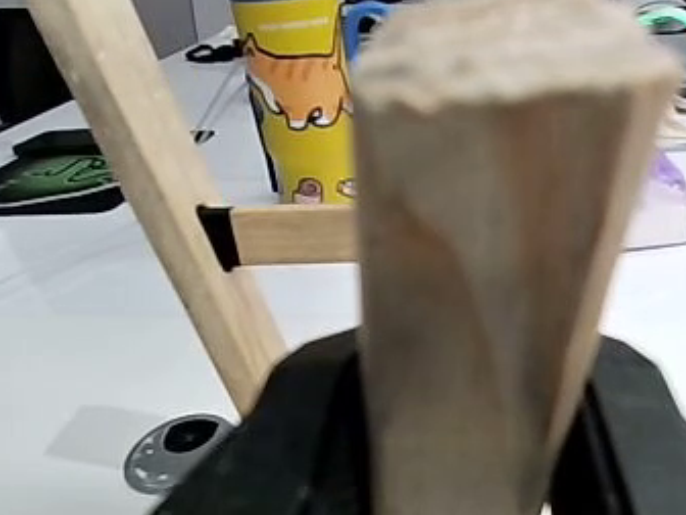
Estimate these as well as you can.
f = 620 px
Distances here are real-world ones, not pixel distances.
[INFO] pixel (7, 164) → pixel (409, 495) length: 0.962 metres
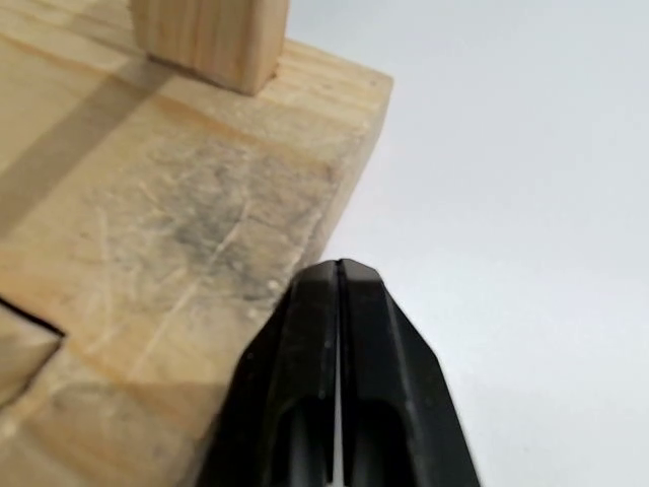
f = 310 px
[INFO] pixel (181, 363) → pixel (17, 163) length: 0.082 metres
